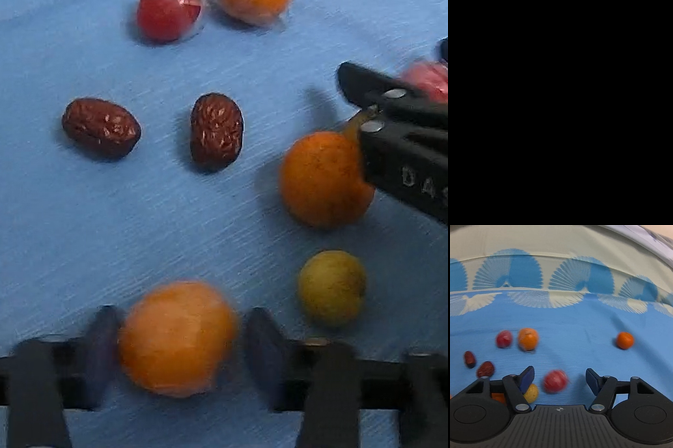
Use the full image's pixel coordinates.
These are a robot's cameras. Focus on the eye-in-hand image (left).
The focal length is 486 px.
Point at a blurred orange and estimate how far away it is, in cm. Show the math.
Pixel: (179, 338)
Endpoints: (149, 392), (203, 282)
Apparent size = √((203 − 149)² + (392 − 282)²) = 123 px
Real size ≈ 3.6 cm
Depth = focal length × real size ÷ apparent size = 486 × 3.6 ÷ 123 = 14.2 cm
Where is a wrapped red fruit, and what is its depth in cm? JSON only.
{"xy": [168, 11], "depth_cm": 21.3}
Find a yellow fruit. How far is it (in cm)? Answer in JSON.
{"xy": [332, 288], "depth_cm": 15.5}
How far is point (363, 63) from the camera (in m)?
0.223
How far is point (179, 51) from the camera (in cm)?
22.2
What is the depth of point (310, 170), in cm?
16.9
